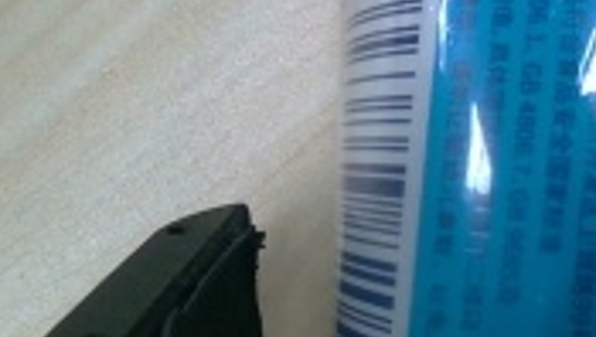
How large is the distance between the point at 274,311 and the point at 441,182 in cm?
6.9

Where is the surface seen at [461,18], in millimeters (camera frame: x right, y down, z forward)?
(14, -13, 61)

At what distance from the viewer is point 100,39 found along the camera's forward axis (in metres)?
0.128

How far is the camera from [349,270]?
0.070m

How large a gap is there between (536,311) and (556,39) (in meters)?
0.022

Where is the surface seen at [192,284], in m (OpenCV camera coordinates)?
(-0.011, 0.012, 0.083)

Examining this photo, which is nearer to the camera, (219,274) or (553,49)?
(553,49)

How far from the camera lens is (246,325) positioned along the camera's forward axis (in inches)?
3.71

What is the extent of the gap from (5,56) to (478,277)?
0.314 feet

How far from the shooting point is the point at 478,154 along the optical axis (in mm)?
60

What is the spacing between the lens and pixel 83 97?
128 mm

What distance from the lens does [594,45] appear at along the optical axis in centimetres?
5.7

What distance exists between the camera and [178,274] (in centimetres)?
8.1

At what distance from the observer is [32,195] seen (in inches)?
5.02

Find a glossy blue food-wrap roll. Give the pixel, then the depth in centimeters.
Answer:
(577, 216), 5.6 centimeters

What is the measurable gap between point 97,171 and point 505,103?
0.084 metres

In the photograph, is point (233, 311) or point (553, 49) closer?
point (553, 49)
